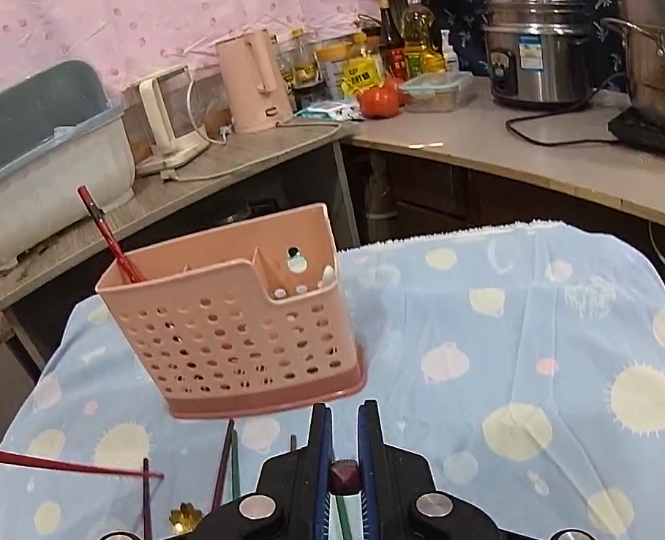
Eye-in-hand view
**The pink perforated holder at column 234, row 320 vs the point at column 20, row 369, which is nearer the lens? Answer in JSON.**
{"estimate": "pink perforated holder at column 234, row 320"}

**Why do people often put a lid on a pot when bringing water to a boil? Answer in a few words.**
To trap heat and boil faster

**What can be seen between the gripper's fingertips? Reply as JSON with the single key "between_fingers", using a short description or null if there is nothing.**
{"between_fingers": "small dark red object"}

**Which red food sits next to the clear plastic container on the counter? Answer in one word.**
Tomato

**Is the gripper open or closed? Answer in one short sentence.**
The gripper is nearly closed, with only a narrow gap between its fingers.

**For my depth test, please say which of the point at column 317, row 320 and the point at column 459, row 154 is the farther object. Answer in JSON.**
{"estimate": "point at column 459, row 154"}

